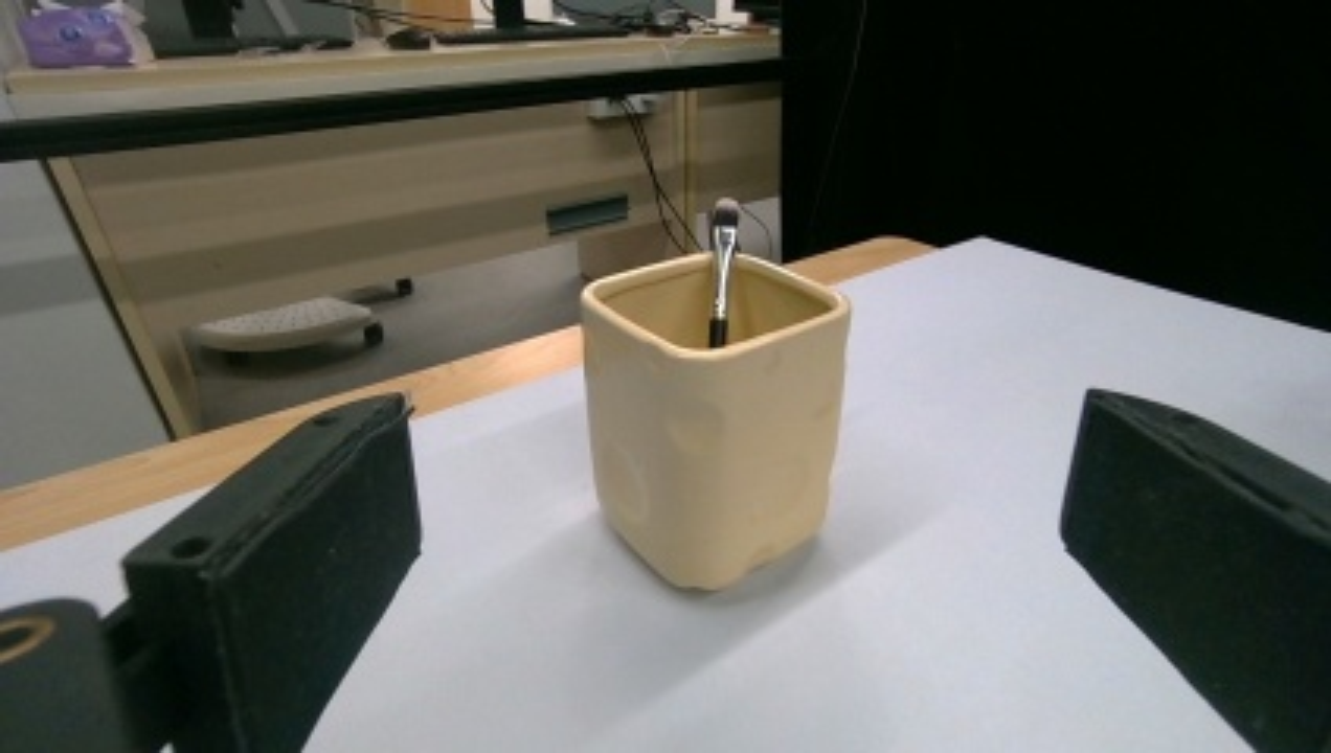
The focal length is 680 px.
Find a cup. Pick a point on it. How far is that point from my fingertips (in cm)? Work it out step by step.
Where the fingertips would meet: pixel (724, 421), depth ≈ 11.4 cm
Cup: pixel (714, 418), depth ≈ 22.0 cm
Ahead = object depth - fingertip depth = 22.0 - 11.4 = 10.6 cm
Right of the fingertips ≈ 0.6 cm
Down from the fingertips ≈ 0.6 cm
Straight-line distance = sqrt(ahead^2 + right^2 + down^2) = sqrt(10.6^2 + 0.6^2 + 0.6^2) = 10.6 cm
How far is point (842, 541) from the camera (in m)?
0.293
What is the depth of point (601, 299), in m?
0.263
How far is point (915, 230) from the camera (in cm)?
147.3
